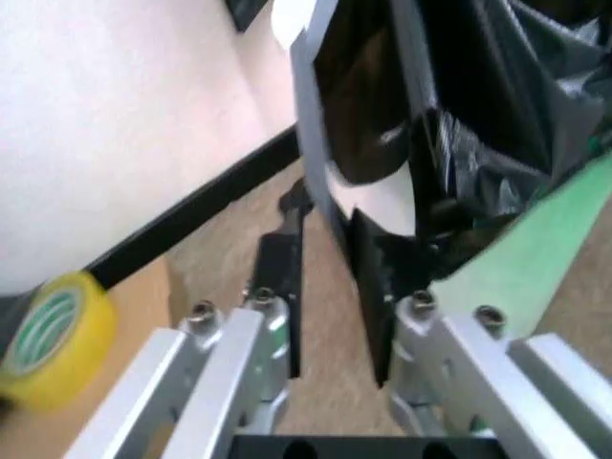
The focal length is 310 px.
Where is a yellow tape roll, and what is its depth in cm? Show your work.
Position in the image: (62, 339)
Endpoints: (22, 323), (100, 363)
Size in pixels = √((100 − 22)² + (363 − 323)²) = 88 px
True size ≈ 10.2 cm
Distance from the camera = focal length × true size / size in pixels = 310 × 10.2 / 88 = 35.9 cm
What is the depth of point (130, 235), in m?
0.495
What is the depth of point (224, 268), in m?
0.483
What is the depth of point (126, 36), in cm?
38.7
